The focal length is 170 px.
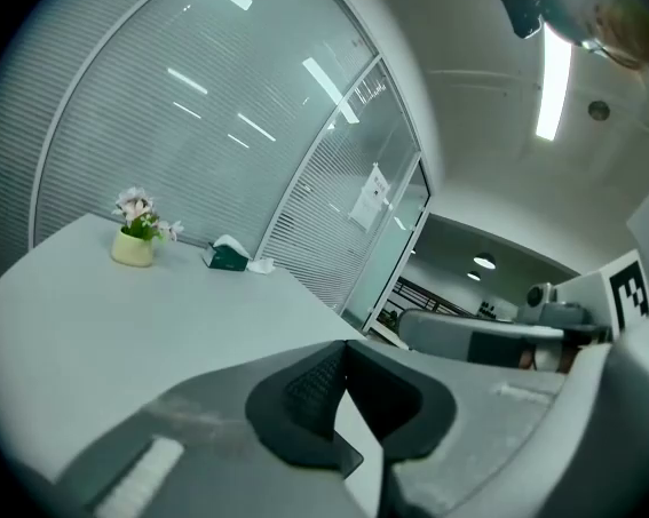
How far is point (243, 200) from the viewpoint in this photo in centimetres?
72.4

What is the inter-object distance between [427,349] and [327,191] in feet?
3.33

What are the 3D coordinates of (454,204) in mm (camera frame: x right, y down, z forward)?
(1773, -748, 1923)

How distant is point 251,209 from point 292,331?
585 millimetres

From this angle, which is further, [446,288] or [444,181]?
[446,288]

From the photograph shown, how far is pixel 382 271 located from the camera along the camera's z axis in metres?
2.04

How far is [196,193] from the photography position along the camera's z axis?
0.59 metres

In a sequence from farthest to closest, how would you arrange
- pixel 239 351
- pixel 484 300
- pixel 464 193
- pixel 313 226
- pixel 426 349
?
pixel 484 300 → pixel 464 193 → pixel 313 226 → pixel 239 351 → pixel 426 349

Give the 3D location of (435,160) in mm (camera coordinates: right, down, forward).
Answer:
(1320, -1187, 1656)

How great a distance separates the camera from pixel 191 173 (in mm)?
542

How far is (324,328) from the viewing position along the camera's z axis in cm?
55.3

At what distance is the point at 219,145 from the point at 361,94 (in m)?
0.88

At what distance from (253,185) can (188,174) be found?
27.8cm

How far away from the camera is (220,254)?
57.3 centimetres

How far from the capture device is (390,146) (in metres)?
1.16

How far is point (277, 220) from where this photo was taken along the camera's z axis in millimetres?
870

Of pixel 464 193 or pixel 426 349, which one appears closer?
pixel 426 349

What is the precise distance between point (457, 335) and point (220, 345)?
375mm

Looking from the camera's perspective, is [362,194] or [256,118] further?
[362,194]

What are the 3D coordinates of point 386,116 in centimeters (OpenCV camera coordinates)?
(43.5, -104.7, 98.6)

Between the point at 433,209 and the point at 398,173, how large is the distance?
1.15m

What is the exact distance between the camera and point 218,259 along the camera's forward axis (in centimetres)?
56.8

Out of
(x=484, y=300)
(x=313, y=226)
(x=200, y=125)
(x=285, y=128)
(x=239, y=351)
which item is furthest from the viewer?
(x=484, y=300)
